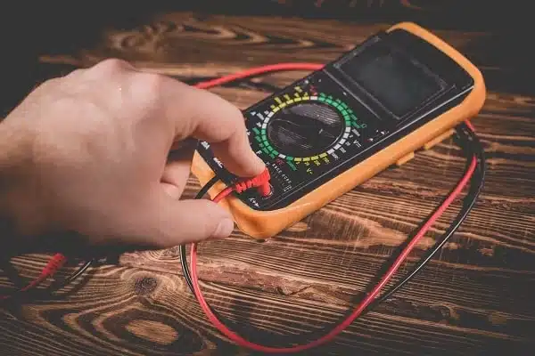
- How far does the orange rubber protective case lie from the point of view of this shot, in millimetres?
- That's 520 mm.
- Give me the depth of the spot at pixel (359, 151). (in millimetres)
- 521 mm from the camera.
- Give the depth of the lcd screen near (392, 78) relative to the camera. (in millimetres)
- It's roughly 549 mm from the lens.
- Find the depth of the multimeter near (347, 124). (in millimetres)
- I'd say 536 mm.
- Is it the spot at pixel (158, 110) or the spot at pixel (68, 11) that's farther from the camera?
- The more distant is the spot at pixel (68, 11).
